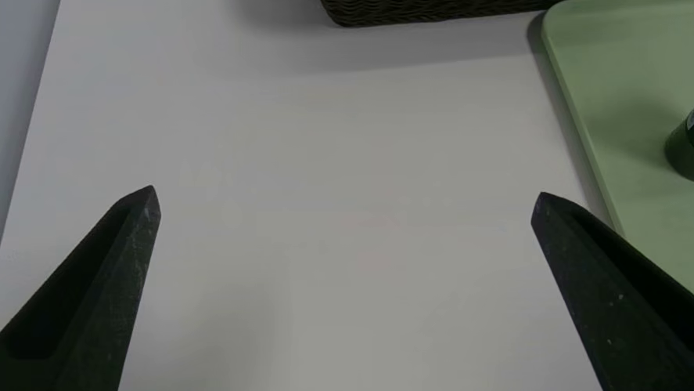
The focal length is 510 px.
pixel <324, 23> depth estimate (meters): 0.450
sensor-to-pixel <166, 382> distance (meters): 0.293
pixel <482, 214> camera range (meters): 0.352
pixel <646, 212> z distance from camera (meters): 0.350
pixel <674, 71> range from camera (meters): 0.412
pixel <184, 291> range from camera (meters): 0.324
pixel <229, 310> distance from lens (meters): 0.317
